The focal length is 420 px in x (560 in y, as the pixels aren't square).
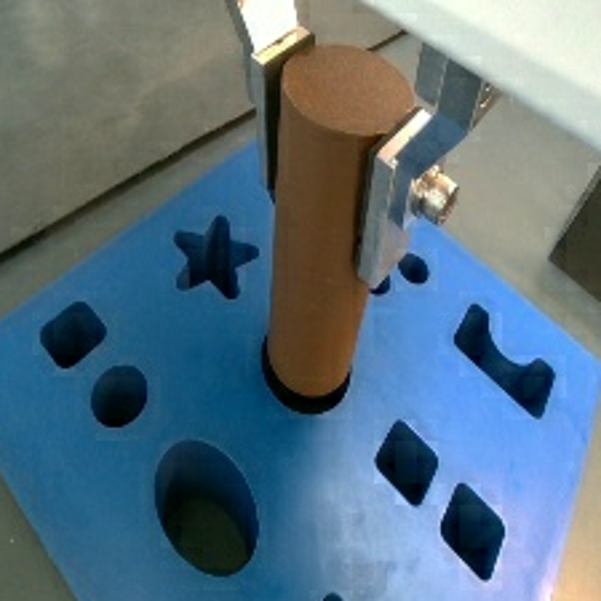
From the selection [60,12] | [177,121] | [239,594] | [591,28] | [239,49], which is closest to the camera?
[591,28]

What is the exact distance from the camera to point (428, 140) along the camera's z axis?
0.111 metres

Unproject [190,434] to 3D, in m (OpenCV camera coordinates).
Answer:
(-0.045, 0.041, 0.173)

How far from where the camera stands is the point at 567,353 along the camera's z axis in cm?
22.9

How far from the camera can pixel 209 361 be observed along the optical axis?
0.190 m

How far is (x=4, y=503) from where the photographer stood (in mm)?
194

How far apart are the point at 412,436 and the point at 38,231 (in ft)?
0.815

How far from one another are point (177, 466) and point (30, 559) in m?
0.076

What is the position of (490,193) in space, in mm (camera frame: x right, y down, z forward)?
(175, -74, 383)

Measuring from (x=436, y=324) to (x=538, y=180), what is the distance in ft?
0.869

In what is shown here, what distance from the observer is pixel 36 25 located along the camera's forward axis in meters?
0.262

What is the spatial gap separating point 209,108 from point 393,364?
0.233 meters

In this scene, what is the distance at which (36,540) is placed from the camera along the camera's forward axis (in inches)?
7.48

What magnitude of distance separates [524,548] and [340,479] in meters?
0.079

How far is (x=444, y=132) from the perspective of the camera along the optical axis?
0.106 meters

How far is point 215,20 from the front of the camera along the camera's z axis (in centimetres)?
34.3

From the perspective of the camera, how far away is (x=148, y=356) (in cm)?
18.7

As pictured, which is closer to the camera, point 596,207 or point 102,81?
point 102,81

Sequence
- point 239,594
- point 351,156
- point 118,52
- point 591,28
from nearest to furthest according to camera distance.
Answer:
point 591,28 → point 351,156 → point 239,594 → point 118,52

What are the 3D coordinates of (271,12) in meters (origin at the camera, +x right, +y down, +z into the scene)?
(-0.009, -0.069, 0.132)

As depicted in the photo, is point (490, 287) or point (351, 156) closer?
point (351, 156)

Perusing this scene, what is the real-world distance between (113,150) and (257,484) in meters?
0.221

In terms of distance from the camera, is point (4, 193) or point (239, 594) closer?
point (239, 594)
